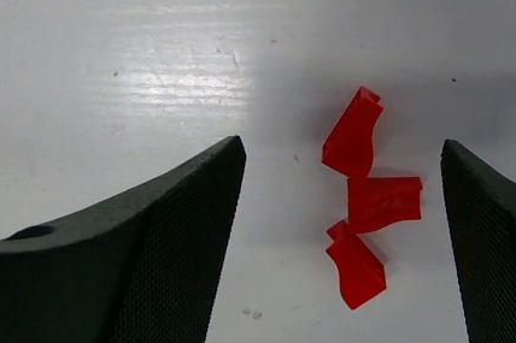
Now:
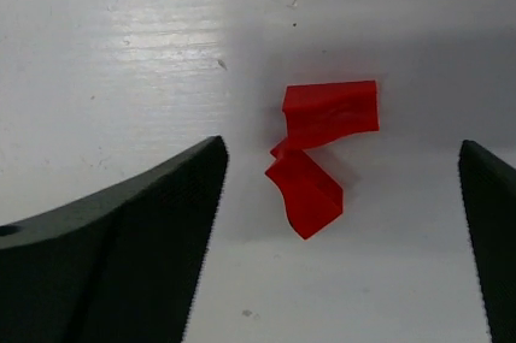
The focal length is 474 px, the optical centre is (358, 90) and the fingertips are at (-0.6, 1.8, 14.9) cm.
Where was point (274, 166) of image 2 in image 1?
[333, 246]
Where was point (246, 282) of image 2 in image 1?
out of view
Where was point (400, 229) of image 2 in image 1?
[432, 305]
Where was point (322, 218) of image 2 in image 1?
[368, 291]
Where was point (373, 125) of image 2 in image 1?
[416, 215]
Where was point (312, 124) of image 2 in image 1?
[367, 212]
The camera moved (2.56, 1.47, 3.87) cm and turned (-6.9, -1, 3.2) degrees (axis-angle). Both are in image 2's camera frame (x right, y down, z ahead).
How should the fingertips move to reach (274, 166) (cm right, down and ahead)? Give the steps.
Same point in image 1: (333, 246)
Lens distortion: small
Without the rotation = (333, 246) rotated by (6.9, 1, -3.2) degrees = (349, 186)
Parallax in x = 349 − 274 = 75 px
Pixels from centre = 349 − 358 = -9 px
Depth = (focal length × move right − pixels from centre × move ahead) / parallax = (474 × 2.56 − (-9) × 3.87) / 75 = (1213.44 − (-34.83)) / 75 = 1248.27 / 75 = 16.6 cm
Right of the camera = (x − centre x) × depth / focal length = (274 − 358) × 16.6 / 474 = -2.9 cm
Down from the camera = (y − centre y) × depth / focal length = (166 − 90) × 16.6 / 474 = 2.7 cm
From the fingertips = (right, down, depth) − fingertips = (-2.9, 2.7, 16.6) − (-0.6, 1.8, 14.9) = (-2.3, 0.9, 1.7) cm
Is that point where the fingertips would close? maybe
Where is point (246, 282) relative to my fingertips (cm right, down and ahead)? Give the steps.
Same point in image 1: out of view, so can't triangulate
Depth ≈ 20.2 cm
Right of the camera = (x − centre x) × depth / focal length = (246 − 358) × 20.2 / 474 = -4.8 cm
Down from the camera = (y − centre y) × depth / focal length = (282 − 90) × 20.2 / 474 = 8.2 cm
From the fingertips = (right, down, depth) − fingertips = (-4.8, 8.2, 20.2) − (-0.6, 1.8, 14.9) = (-4.2, 6.4, 5.3) cm
Is that point where the fingertips would close? no
